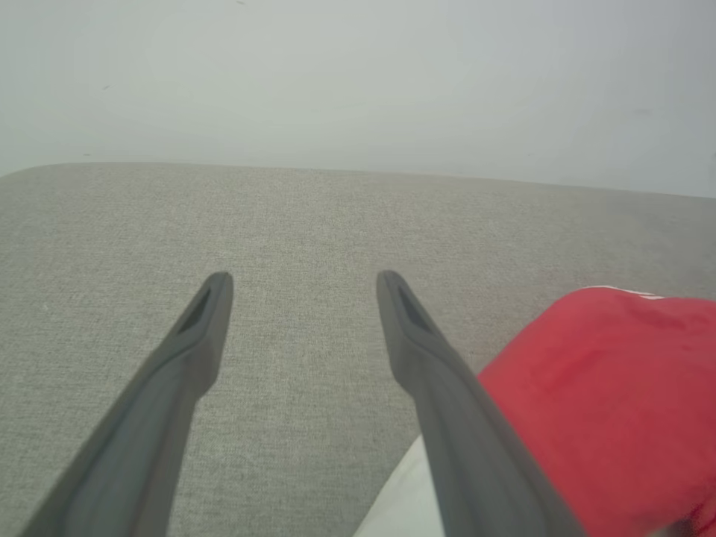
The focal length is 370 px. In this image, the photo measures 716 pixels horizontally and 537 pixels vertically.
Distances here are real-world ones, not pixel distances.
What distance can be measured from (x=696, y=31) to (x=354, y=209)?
613mm

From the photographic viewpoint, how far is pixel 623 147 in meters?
0.65

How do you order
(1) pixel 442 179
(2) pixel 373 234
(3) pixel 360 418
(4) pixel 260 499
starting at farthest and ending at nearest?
1. (1) pixel 442 179
2. (2) pixel 373 234
3. (3) pixel 360 418
4. (4) pixel 260 499

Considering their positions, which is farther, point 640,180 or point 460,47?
point 640,180

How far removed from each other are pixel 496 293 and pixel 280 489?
0.20 metres

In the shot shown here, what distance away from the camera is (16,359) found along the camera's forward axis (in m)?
0.19

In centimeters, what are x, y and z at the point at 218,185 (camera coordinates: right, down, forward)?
(-15.3, -9.1, 38.1)

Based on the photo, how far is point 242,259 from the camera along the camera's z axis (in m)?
0.28

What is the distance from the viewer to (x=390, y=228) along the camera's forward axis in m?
0.34

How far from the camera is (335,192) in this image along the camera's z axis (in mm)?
392

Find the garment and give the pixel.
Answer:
(633, 388)

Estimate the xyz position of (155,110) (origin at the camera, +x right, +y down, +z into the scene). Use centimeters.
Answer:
(-31.3, -24.5, 51.9)

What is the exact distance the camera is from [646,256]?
35.7 cm

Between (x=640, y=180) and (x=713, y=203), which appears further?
(x=640, y=180)

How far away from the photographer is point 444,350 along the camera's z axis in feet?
0.26

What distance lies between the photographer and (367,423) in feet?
0.64

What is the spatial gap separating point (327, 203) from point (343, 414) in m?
0.22

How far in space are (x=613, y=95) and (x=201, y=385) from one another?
73.9cm
